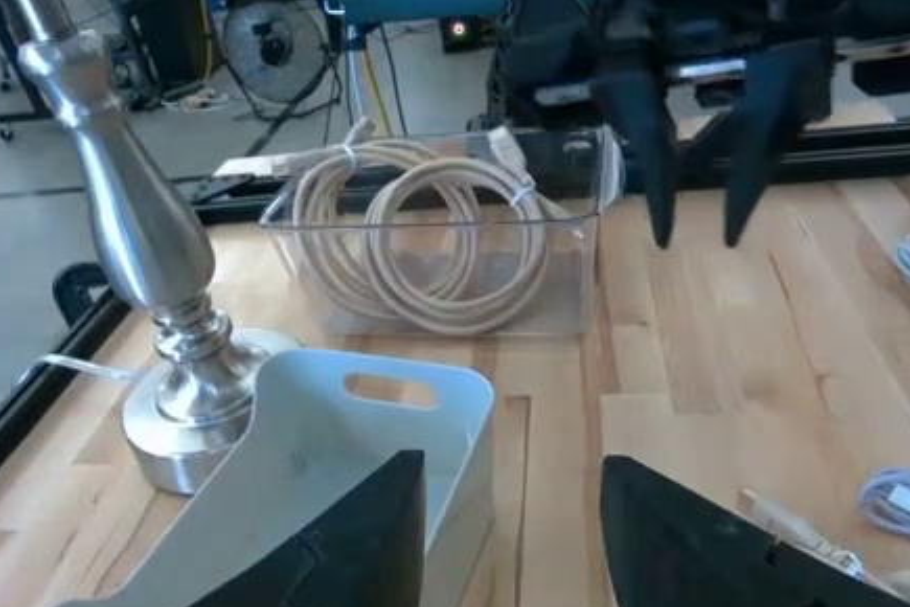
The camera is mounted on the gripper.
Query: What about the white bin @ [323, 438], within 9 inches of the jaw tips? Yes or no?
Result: No
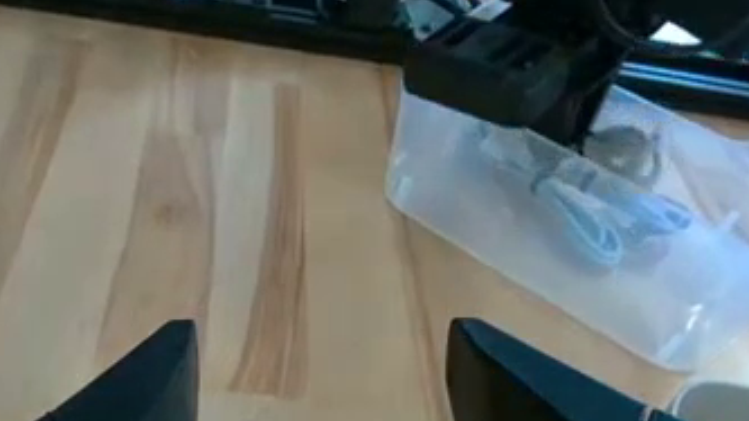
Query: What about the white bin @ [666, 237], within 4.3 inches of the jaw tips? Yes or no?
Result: No
